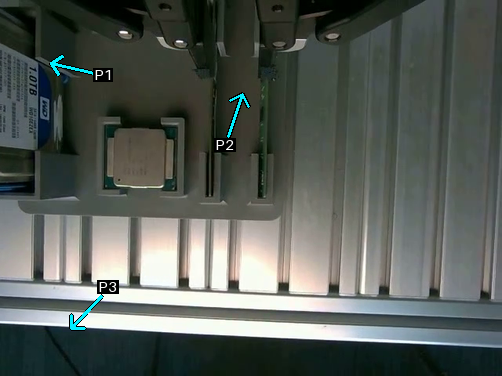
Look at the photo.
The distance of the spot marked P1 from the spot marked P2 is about 0.132 metres.
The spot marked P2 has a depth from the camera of 0.232 metres.
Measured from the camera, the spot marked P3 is 1.143 metres away.
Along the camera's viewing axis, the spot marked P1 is 0.208 metres out.
